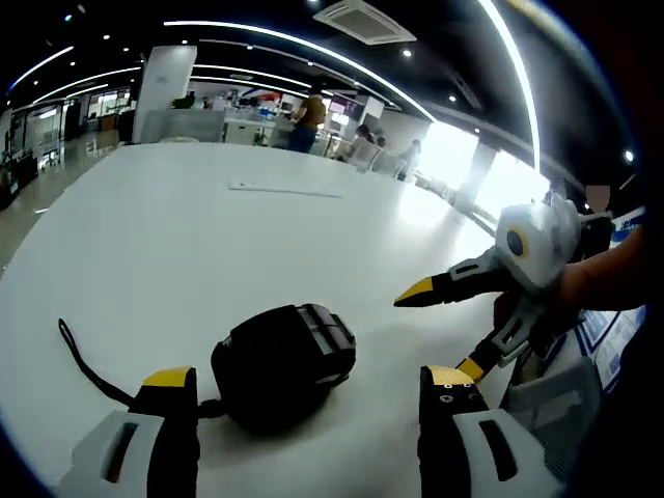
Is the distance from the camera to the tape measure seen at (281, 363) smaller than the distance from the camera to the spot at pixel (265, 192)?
yes

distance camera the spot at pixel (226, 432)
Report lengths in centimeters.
10.8 cm

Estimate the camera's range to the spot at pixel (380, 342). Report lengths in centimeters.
22.0 cm

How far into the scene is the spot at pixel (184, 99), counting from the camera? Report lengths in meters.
2.089 m

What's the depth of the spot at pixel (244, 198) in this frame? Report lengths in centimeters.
39.9 cm

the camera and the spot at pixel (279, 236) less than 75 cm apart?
yes

